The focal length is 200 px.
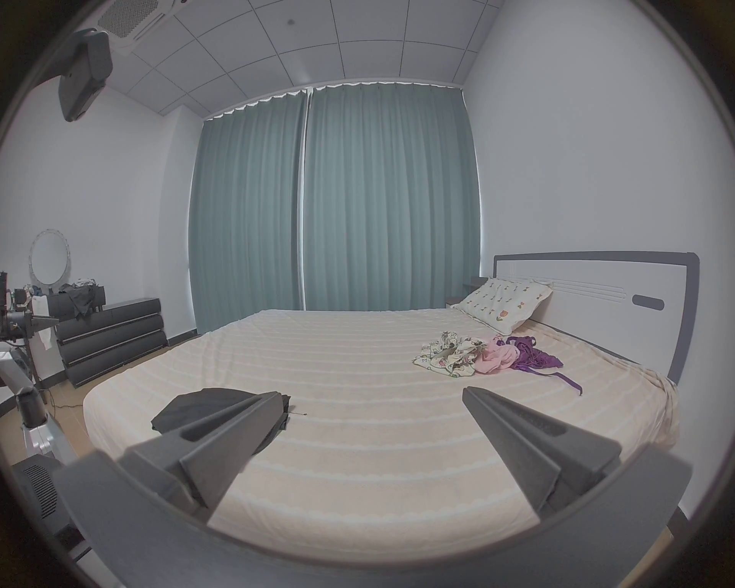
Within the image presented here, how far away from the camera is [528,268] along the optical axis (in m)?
1.086

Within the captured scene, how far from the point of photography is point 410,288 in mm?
1906

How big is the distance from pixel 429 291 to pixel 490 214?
936 mm

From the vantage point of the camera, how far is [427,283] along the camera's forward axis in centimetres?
189.6

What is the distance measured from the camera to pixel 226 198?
6.011ft

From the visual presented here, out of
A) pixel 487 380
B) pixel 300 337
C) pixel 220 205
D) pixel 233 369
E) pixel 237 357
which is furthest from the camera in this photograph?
pixel 220 205

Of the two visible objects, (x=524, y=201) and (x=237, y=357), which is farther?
(x=524, y=201)

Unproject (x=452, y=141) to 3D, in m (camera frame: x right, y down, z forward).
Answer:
(0.888, -1.588, 1.650)

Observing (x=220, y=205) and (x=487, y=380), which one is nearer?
(x=487, y=380)

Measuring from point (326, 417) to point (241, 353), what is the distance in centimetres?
55.6

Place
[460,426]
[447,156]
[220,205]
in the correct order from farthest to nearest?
[220,205]
[447,156]
[460,426]

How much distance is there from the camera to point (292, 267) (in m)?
1.917

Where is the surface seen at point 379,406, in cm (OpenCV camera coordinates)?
(3.2, 29.5, 48.2)

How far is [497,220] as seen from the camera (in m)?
1.450

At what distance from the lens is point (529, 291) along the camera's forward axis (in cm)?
97.8

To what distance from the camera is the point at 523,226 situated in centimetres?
113.1

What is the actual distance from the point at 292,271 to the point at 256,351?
1.259m

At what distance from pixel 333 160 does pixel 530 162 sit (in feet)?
5.612

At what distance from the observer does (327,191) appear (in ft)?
5.899

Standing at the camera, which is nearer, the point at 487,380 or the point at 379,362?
the point at 487,380

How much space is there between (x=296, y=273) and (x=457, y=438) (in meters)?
1.892

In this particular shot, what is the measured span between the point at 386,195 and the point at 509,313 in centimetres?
146.7

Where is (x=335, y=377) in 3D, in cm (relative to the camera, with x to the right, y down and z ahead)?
(-10.2, 27.4, 62.5)
